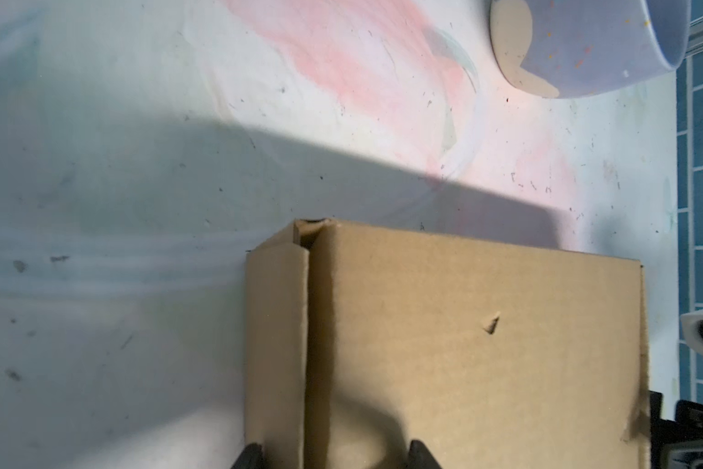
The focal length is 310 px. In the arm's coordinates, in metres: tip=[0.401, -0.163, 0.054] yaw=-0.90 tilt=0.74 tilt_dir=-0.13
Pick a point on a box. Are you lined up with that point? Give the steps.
Box: at (476, 346)
Where the gripper would land, going straight down: (333, 446)
Offset right in the picture ≈ 0.056 m
Offset up in the picture ≈ 0.024 m
Picture right, in the arm's axes = (cos(yaw), sin(yaw)) = (cos(-0.90), sin(-0.90)) = (0.622, -0.783)
Picture up, in the arm's axes = (-sin(yaw), cos(yaw)) = (0.783, 0.622)
Move = offset right × picture right + offset up × picture up = 0.056 × (0.622, -0.783) + 0.024 × (0.783, 0.622) = (0.054, -0.029) m
Target = tip + move = (0.401, -0.163) + (0.054, -0.029) = (0.455, -0.192) m
Length of the move = √(0.054² + (-0.029)²) = 0.061 m
Lined up (within 0.02 m)? 0.061 ≥ 0.02, so no
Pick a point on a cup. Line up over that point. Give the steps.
Cup: at (585, 36)
Where the gripper would land, going straight down: (333, 446)
Offset right in the picture ≈ 0.148 m
Offset up in the picture ≈ 0.169 m
Picture right, in the arm's axes = (cos(yaw), sin(yaw)) = (cos(-0.90), sin(-0.90)) = (0.622, -0.783)
Picture up, in the arm's axes = (-sin(yaw), cos(yaw)) = (0.783, 0.622)
Move = offset right × picture right + offset up × picture up = 0.148 × (0.622, -0.783) + 0.169 × (0.783, 0.622) = (0.224, -0.011) m
Target = tip + move = (0.401, -0.163) + (0.224, -0.011) = (0.625, -0.174) m
Length of the move = √(0.224² + (-0.011)²) = 0.224 m
Lined up to begin with (within 0.02 m)? 0.224 ≥ 0.02, so no
